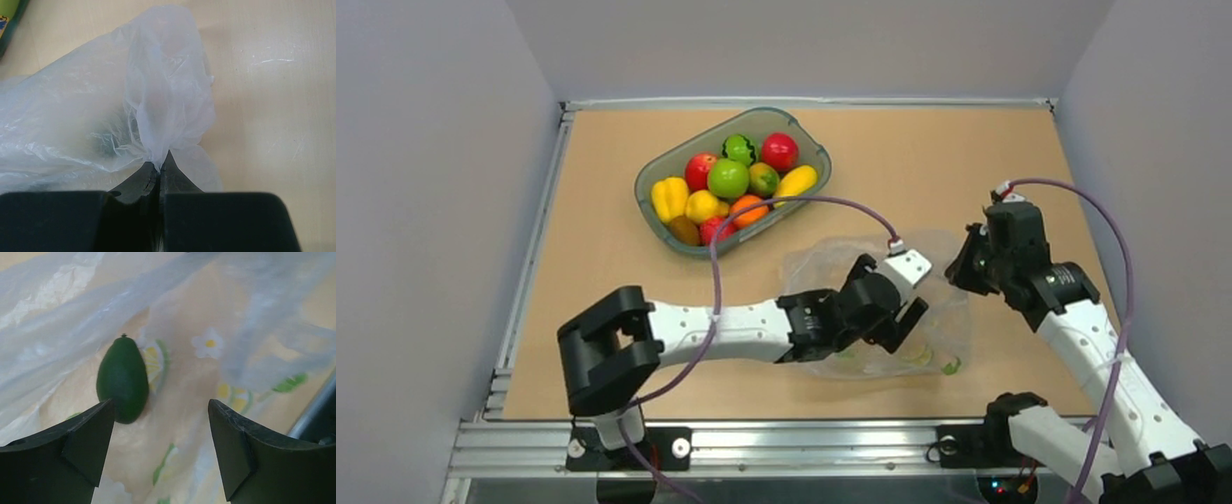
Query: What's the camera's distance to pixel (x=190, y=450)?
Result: ~0.248m
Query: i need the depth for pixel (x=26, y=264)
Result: ~0.276m
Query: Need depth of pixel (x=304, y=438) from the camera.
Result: ~0.245m
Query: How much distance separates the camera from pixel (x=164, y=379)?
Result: ~0.255m
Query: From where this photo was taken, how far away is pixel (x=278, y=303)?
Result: ~0.271m
